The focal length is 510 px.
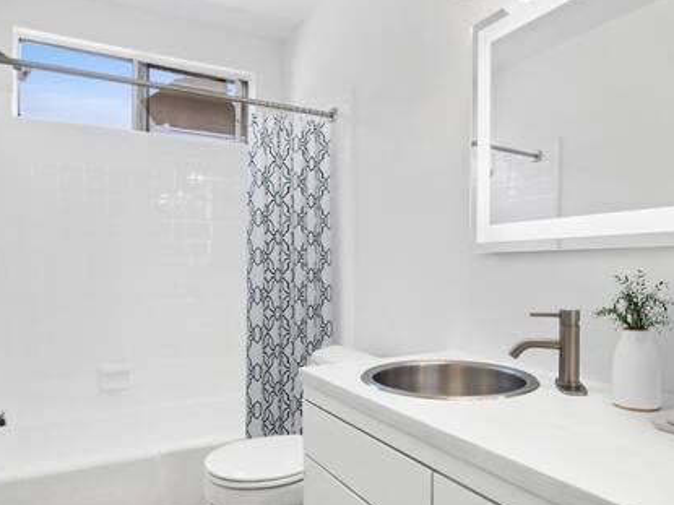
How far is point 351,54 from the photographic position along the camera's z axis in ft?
8.22

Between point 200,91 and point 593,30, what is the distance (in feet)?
5.33

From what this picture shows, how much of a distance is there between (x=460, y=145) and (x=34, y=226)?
223 centimetres

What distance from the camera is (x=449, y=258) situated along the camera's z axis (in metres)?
1.80

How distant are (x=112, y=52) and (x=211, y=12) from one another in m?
0.61

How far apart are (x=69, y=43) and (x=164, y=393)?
2034 mm

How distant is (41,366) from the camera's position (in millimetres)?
2711

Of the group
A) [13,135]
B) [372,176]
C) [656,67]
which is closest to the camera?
[656,67]

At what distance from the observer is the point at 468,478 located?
857 mm

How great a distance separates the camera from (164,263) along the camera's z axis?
304 cm

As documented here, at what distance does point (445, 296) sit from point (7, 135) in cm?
238

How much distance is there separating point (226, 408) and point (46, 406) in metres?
0.96

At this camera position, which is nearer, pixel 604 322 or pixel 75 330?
pixel 604 322

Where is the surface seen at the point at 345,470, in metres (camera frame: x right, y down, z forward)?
(0.02, 0.54, 1.22)

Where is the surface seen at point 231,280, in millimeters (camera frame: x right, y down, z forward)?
(-657, 179, 3187)

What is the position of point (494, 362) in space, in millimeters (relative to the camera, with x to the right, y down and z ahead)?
(479, 337, 1506)

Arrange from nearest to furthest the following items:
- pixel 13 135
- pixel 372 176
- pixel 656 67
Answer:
1. pixel 656 67
2. pixel 372 176
3. pixel 13 135

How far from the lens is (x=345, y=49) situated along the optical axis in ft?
8.46

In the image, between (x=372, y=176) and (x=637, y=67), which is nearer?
(x=637, y=67)

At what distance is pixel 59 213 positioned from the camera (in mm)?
2786

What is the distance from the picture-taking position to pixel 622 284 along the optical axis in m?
1.21

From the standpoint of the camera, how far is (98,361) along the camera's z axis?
285 centimetres
